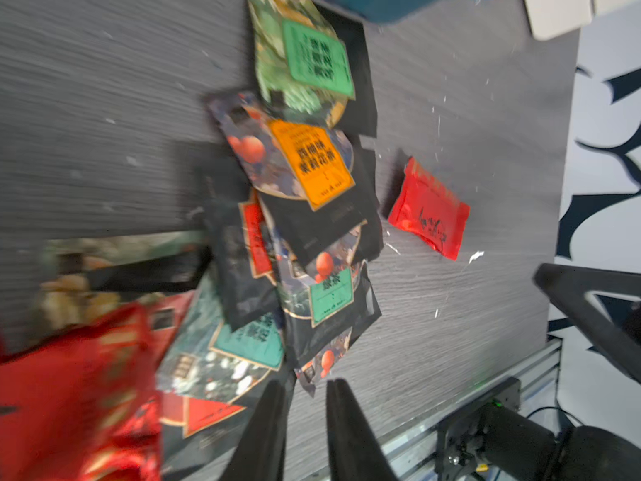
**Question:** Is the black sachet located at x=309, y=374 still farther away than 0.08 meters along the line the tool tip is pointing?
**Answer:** No.

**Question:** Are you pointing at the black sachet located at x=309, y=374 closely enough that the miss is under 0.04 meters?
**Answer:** No.

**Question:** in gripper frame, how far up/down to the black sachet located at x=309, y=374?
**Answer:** Down by 0.062 meters.

